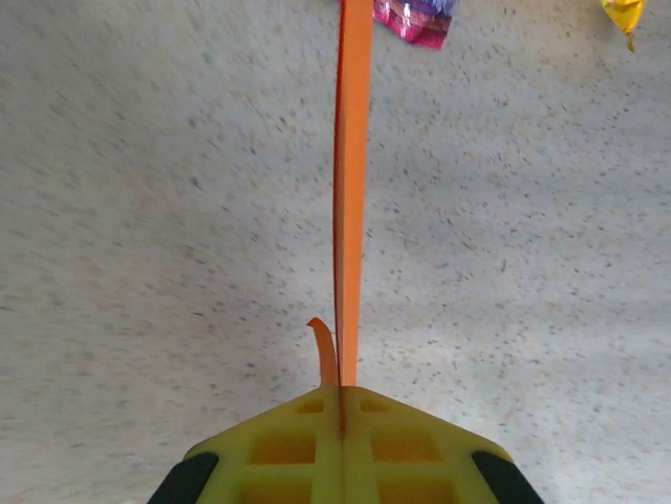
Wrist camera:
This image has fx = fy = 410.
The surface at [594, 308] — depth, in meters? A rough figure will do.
Its depth is about 0.28 meters.

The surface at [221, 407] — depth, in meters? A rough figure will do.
Its depth is about 0.21 meters.

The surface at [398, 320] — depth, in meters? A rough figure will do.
Its depth is about 0.24 meters.

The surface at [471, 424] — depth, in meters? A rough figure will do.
Its depth is about 0.25 meters.

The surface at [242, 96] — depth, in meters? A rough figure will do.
Its depth is about 0.22 meters.

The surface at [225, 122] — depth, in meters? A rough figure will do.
Its depth is about 0.22 meters.

